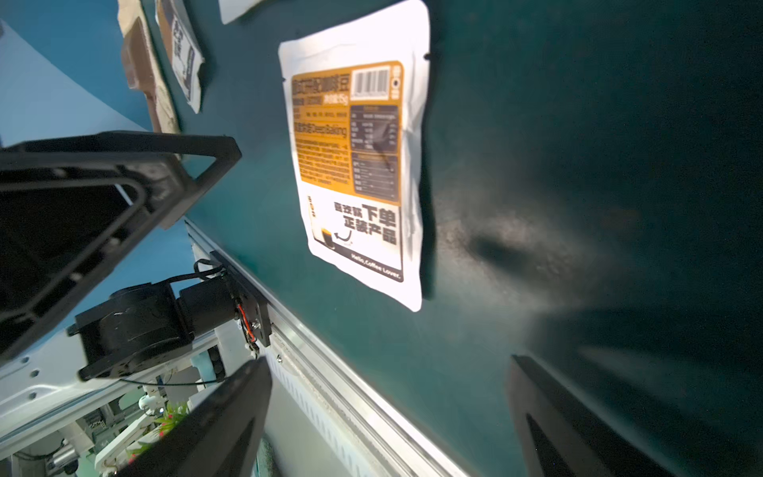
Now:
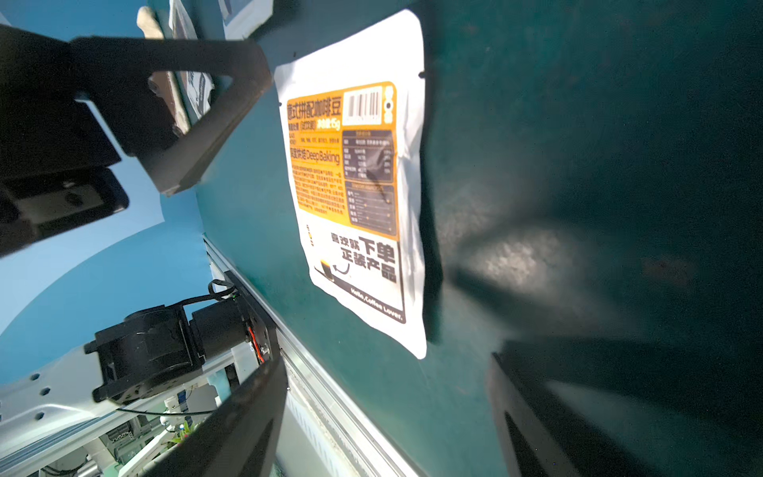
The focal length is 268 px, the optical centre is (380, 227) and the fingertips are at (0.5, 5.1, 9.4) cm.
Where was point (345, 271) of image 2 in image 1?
[346, 238]
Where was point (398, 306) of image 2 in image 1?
[397, 266]
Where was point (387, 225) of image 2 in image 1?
[390, 192]
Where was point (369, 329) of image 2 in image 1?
[368, 291]
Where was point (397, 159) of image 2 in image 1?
[402, 132]
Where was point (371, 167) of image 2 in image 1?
[377, 139]
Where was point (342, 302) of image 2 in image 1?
[341, 268]
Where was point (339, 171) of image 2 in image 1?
[345, 144]
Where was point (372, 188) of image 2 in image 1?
[377, 158]
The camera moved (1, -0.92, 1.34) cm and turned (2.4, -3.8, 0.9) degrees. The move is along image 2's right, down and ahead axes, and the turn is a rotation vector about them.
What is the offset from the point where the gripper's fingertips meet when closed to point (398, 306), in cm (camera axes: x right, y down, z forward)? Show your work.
Same point in image 1: (397, 266)
Lens distortion: small, but non-square pixels can throw off triangulation
Estimated depth ≈ 12.5 cm
Right of the camera ≈ 0.8 cm
Down from the camera ≈ 3.4 cm
Offset = (right, down, depth) − fingertips = (0.8, 3.4, 12.5) − (0.5, 5.1, 9.4) = (0.3, -1.7, 3.1) cm
Would the fingertips close on that exact spot? no
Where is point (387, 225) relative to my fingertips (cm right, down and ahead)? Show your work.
Same point in image 1: (390, 192)
Lens distortion: small, but non-square pixels can throw off triangulation
Estimated depth ≈ 11.7 cm
Right of the camera = (x − centre x) × depth ÷ focal length = (387 − 380) × 11.7 ÷ 268 = 0.3 cm
Down from the camera = (y − centre y) × depth ÷ focal length = (225 − 227) × 11.7 ÷ 268 = -0.1 cm
Offset = (right, down, depth) − fingertips = (0.3, -0.1, 11.7) − (0.5, 5.1, 9.4) = (-0.2, -5.2, 2.3) cm
Would the fingertips close on that exact spot? no
